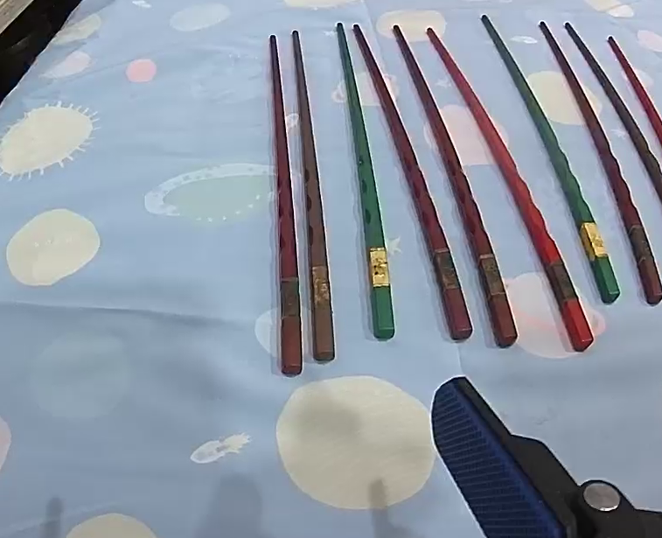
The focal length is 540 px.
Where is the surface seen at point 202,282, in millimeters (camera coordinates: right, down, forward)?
(-53, 6, 217)

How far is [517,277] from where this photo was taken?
0.22m

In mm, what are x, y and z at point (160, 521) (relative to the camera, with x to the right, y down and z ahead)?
(-52, 84, 157)

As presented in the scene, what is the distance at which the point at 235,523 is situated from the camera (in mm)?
158

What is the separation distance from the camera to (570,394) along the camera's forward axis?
18.7 cm

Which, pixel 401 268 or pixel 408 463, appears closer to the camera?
pixel 408 463

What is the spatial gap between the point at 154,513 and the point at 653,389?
0.19 m

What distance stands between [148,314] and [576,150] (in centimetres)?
23.3

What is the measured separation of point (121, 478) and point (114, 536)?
2.2 centimetres

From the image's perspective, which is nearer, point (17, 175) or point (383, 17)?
point (17, 175)

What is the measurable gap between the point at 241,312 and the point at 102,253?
7.2 centimetres

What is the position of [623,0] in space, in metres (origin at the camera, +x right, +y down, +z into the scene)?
(0.283, -0.229, 0.395)

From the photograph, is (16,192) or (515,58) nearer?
(16,192)

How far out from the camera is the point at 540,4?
1.235ft

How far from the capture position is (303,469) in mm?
171

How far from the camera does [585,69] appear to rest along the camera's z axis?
31.9 centimetres

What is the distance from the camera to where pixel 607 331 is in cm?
20.3

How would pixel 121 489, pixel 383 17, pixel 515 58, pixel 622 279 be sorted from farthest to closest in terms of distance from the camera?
pixel 383 17 → pixel 515 58 → pixel 622 279 → pixel 121 489

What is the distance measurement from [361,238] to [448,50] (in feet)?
0.56

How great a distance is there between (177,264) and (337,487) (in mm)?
115

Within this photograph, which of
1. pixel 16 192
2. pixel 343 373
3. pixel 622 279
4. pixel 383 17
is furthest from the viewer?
pixel 383 17

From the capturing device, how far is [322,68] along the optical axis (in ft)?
1.02

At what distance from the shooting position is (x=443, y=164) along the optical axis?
26.0cm
